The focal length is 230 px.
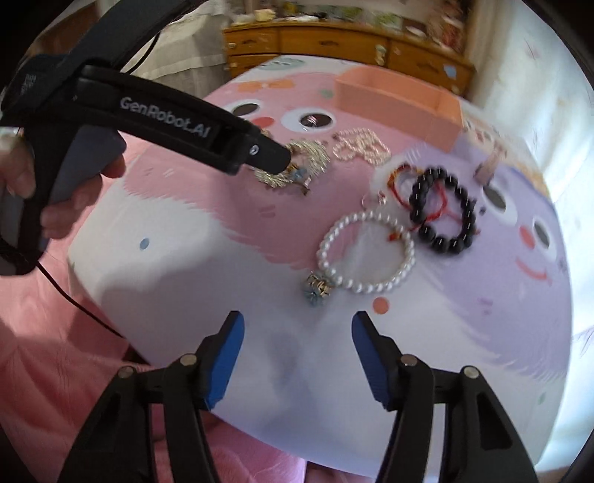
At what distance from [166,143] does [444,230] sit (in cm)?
21.0

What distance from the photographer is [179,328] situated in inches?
5.84

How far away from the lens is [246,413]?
12.1 cm

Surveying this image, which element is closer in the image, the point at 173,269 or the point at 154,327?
the point at 154,327

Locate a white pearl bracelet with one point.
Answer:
(366, 253)

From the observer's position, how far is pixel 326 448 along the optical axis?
0.108m

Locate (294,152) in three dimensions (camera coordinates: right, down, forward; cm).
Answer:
(-0.4, -10.8, 22.1)

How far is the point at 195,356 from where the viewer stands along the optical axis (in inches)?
3.04

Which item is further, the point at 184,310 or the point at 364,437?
the point at 184,310

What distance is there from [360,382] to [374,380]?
60 mm

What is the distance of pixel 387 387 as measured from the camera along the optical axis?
6.5 cm

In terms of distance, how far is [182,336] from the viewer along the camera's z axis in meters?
0.146

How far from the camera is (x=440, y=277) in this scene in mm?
155

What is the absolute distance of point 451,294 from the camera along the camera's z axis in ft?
0.485

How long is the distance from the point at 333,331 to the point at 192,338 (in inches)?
3.95

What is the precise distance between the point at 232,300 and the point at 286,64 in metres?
0.516

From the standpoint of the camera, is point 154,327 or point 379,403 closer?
point 379,403

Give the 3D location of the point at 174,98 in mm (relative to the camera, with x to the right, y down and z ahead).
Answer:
(-44, -55, 57)
